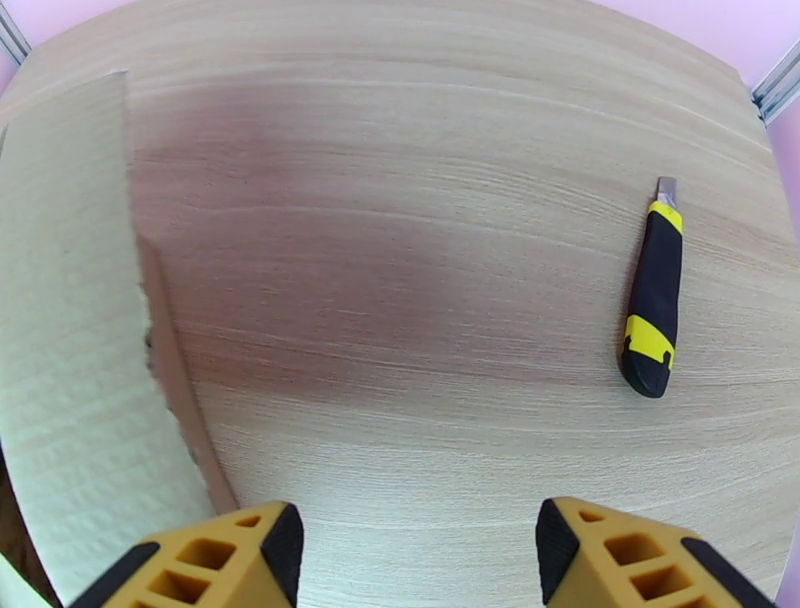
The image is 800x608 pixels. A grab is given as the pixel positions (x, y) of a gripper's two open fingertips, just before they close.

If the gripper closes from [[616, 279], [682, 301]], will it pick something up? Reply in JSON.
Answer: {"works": true}

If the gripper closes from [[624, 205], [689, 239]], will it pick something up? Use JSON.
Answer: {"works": false, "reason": "off_balance"}

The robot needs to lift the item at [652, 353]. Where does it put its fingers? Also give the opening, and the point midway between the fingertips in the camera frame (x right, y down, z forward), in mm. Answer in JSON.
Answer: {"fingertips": [[619, 271], [681, 299]], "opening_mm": 57, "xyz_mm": [166, -20, 256]}

